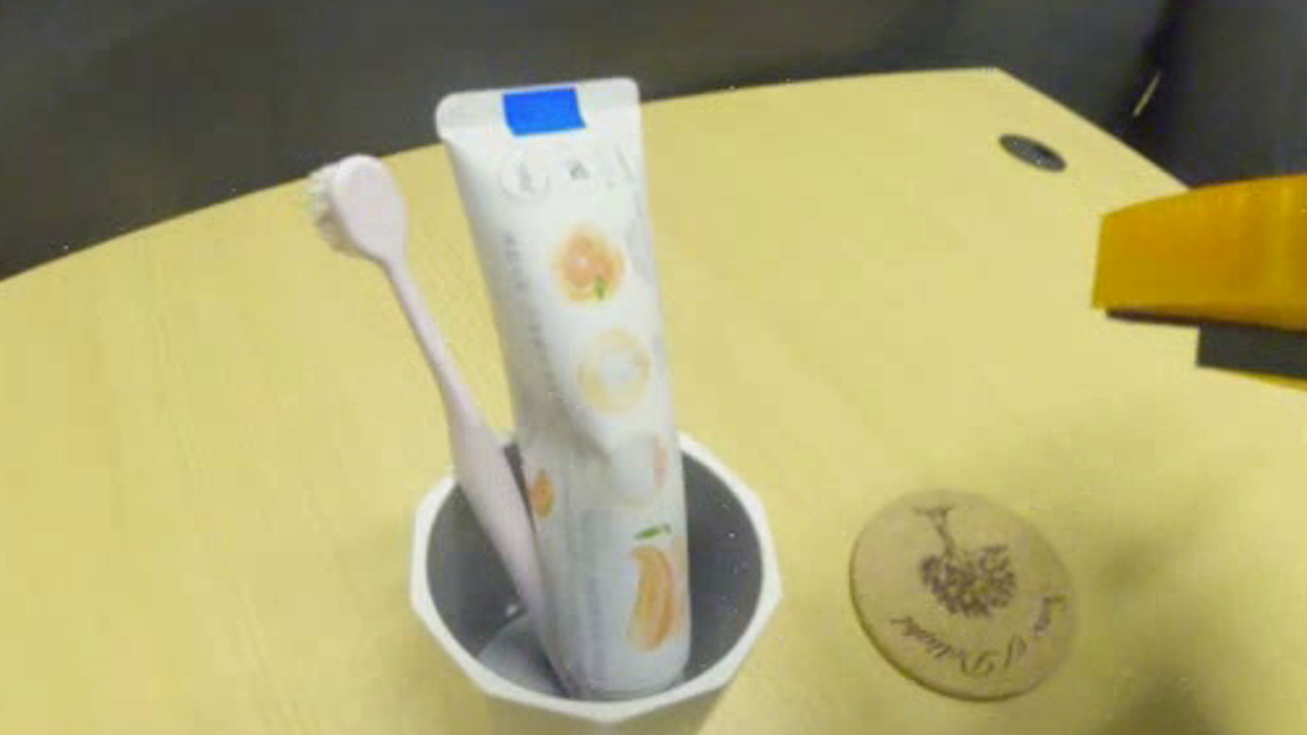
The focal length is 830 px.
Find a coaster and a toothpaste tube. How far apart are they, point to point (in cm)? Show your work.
Coaster: pixel (958, 581), depth ~ 30.1 cm
Toothpaste tube: pixel (539, 142), depth ~ 15.3 cm
Gap in the image plane ~ 20.5 cm
Depth gap = 30.1 - 15.3 = 14.8 cm
Distance = sqrt(gap in the image plane**2 + depth gap**2) = sqrt(20.5**2 + 14.8**2) = 25.3 cm
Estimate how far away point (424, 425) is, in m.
0.345
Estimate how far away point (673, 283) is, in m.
0.420
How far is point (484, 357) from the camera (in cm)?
37.2
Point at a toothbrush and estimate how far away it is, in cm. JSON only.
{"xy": [354, 194], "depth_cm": 15.3}
